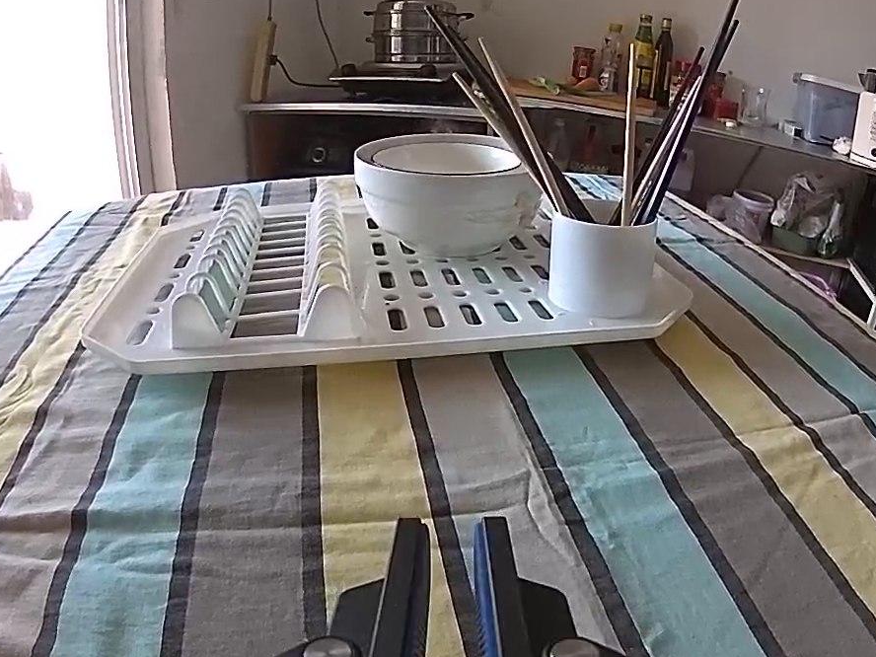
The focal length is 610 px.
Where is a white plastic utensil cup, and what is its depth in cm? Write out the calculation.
Location: (599, 269)
Endpoints: (548, 264), (652, 271)
Size in the image = √((652 − 548)² + (271 − 264)²) = 104 px
Physical size ≈ 6.5 cm
Distance from the camera = focal length × physical size ÷ size in the image = 610 × 6.5 ÷ 104 = 38.1 cm
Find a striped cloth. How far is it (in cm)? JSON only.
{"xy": [747, 496], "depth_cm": 25.1}
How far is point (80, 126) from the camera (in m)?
1.301
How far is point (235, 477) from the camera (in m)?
0.250
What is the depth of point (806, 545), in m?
0.225
